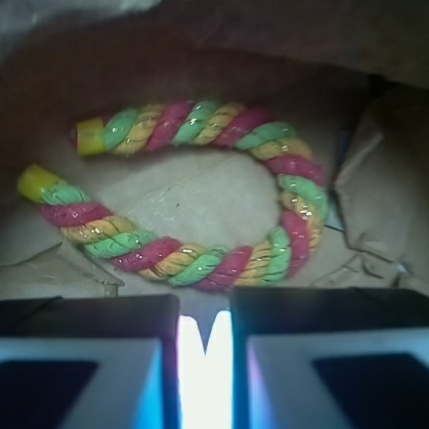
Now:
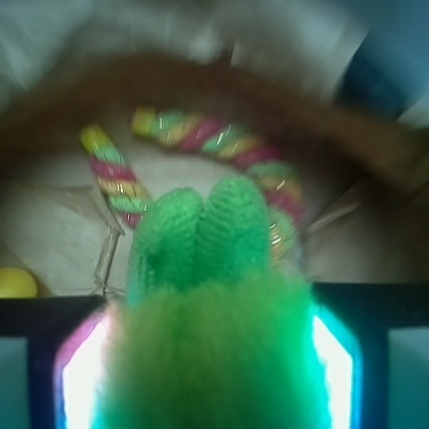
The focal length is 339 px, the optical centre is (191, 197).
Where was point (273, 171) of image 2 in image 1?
[267, 137]
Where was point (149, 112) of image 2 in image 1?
[94, 123]
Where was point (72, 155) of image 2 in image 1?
[18, 215]
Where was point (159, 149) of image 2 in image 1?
[122, 164]
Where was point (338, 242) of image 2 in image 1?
[369, 186]
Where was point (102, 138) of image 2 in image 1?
[47, 178]
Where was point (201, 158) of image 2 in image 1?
[176, 153]
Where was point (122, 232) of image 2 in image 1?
[120, 283]
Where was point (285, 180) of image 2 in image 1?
[285, 142]
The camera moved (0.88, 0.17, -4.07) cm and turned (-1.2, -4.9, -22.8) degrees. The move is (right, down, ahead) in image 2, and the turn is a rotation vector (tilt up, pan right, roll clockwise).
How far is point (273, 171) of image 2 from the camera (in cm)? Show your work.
Same point in image 1: (267, 137)
Lens distortion: small
With the camera's turn undone = (267, 137) rotated by (1.2, 4.9, 22.8) degrees = (317, 169)
Parallax in x = 317 − 273 = 44 px
Pixels from centre = 317 − 191 = 126 px
Depth = (focal length × move right − pixels from centre × move ahead) ÷ parallax = (339 × 0.88 − 126 × (-4.07)) ÷ 44 = (298.32 − (-512.82)) ÷ 44 = 811.14 ÷ 44 = 18.4 cm
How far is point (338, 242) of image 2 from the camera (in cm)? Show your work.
Same point in image 1: (369, 186)
Lens distortion: small
With the camera's turn undone = (369, 186) rotated by (1.2, 4.9, 22.8) degrees = (398, 258)
Parallax in x = 398 − 338 = 60 px
Pixels from centre = 398 − 191 = 207 px
Depth = (focal length × move right − pixels from centre × move ahead) ÷ parallax = (339 × 0.88 − 207 × (-4.07)) ÷ 60 = (298.32 − (-842.49)) ÷ 60 = 1140.81 ÷ 60 = 19.0 cm
